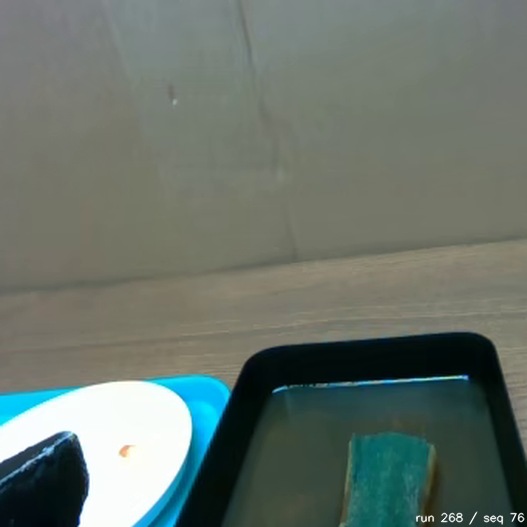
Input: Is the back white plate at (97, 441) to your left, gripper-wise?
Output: yes
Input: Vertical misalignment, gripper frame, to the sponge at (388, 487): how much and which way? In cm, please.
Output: Roughly 14.9 cm down.
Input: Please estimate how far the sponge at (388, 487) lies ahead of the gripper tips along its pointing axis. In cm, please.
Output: About 13.0 cm, forward only.
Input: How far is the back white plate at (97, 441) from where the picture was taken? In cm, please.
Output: Somewhere near 39.1 cm.
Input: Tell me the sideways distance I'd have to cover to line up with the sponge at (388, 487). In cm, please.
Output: Just about 3.5 cm to the right.
